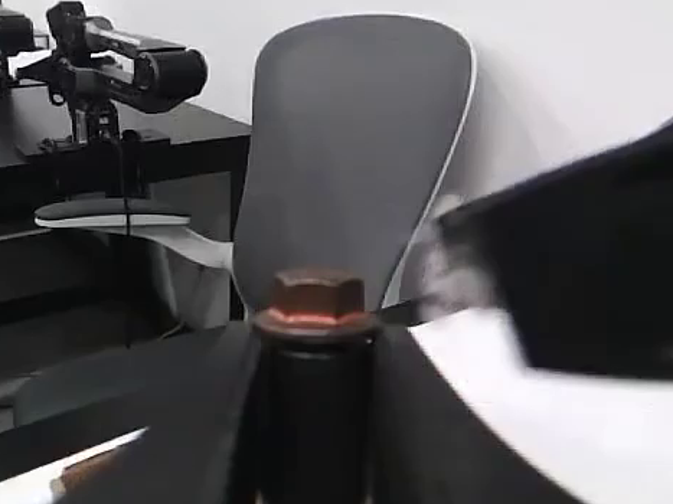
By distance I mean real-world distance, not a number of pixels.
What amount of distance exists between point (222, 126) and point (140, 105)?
0.396 m

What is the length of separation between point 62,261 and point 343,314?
2.370 meters

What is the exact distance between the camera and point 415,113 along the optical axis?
909 millimetres

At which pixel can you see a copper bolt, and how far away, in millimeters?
(314, 295), 111 millimeters

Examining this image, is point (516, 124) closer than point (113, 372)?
Yes

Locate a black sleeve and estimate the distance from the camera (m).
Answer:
(312, 447), 0.106 m

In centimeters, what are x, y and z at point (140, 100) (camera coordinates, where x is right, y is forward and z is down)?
(-29.2, 103.5, -22.6)

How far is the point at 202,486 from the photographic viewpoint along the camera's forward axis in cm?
7.3

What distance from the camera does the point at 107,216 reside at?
116.5 cm

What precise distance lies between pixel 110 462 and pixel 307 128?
3.341 feet

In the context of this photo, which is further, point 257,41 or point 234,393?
point 257,41

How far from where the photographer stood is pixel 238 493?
0.092 m

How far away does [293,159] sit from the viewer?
110.0cm

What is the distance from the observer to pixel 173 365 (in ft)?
3.722

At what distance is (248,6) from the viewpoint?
52.49 inches

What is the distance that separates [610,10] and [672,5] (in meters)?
0.067

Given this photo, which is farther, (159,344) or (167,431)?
(159,344)

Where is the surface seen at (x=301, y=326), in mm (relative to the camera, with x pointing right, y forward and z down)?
(-5, 108, 11)

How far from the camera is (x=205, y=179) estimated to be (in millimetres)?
1407
